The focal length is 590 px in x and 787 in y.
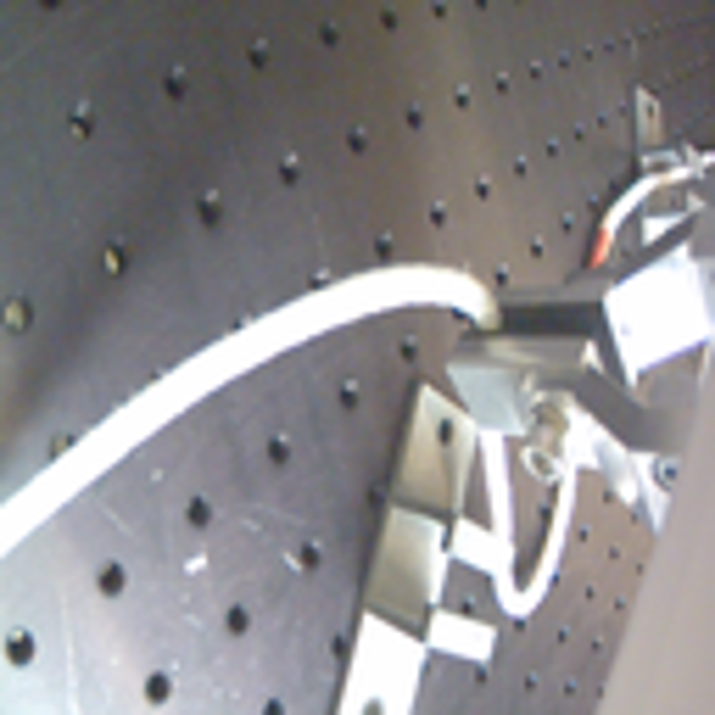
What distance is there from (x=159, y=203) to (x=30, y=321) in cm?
3.6

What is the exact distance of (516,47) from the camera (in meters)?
0.208

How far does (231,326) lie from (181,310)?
13mm

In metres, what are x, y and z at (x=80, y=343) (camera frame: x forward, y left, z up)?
(0.118, 0.059, 0.002)

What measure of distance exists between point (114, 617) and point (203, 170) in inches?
3.20

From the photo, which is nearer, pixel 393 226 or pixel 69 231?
pixel 69 231

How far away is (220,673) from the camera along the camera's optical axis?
5.38 inches

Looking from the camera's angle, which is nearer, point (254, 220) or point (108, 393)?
point (108, 393)

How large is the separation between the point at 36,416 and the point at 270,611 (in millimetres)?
69

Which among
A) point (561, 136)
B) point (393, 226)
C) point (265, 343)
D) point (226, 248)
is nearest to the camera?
point (265, 343)

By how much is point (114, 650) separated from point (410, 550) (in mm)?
88

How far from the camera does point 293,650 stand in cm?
15.0

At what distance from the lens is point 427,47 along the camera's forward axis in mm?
180

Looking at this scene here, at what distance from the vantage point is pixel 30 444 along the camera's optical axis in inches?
4.36

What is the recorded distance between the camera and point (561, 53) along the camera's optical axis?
0.228m

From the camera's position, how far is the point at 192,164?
0.437 ft

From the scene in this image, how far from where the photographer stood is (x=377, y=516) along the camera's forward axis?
167mm

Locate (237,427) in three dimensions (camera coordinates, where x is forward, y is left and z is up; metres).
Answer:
(0.140, 0.028, -0.013)

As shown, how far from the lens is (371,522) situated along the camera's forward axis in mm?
166

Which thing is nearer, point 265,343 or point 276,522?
point 265,343

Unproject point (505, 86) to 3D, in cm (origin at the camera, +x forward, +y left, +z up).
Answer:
(20.5, -5.7, 7.5)

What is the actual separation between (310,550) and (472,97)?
124mm

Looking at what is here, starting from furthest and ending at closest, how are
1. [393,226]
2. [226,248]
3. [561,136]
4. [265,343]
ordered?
[561,136], [393,226], [226,248], [265,343]
